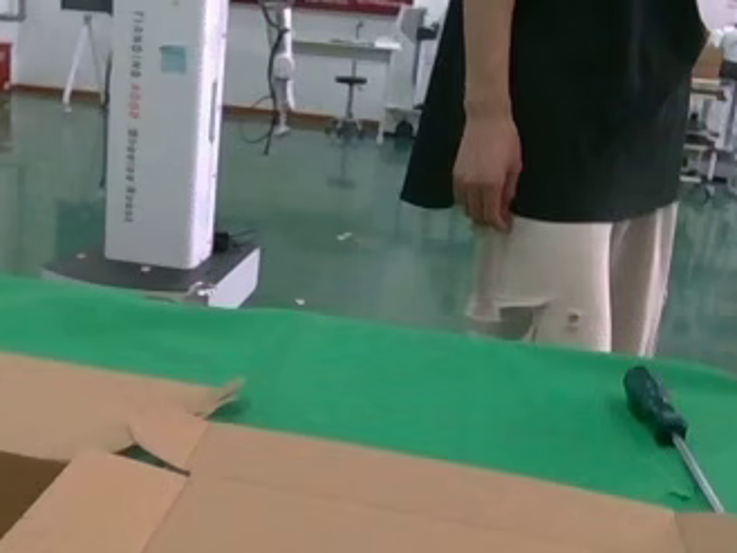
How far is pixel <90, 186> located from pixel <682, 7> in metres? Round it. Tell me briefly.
Taking depth into account, pixel <90, 186> and pixel <682, 7> are 4.0 metres apart.

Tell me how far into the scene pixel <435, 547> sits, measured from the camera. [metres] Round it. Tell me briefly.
The estimated depth of pixel <435, 547> from the camera is 0.4 metres.

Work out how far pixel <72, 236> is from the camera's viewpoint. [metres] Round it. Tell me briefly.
The camera is separated from pixel <72, 236> by 3.8 metres.

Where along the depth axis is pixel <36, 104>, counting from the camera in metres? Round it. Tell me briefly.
The camera sees pixel <36, 104> at a depth of 7.0 metres.

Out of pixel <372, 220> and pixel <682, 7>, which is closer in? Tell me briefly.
Checking pixel <372, 220> against pixel <682, 7>, the one with less depth is pixel <682, 7>.

